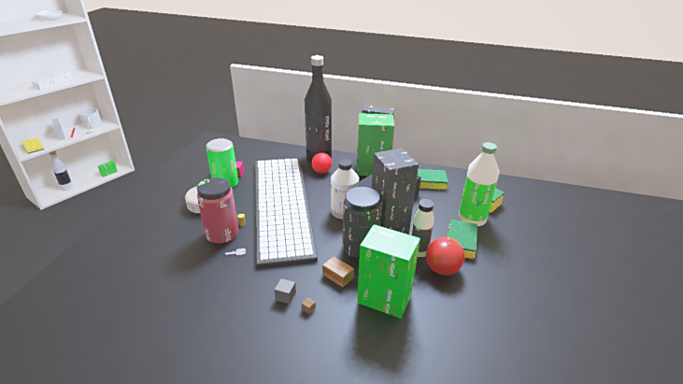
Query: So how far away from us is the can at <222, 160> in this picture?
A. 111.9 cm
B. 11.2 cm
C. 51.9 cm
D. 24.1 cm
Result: A
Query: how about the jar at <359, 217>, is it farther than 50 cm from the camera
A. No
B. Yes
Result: B
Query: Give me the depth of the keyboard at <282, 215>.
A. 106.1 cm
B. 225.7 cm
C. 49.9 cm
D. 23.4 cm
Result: A
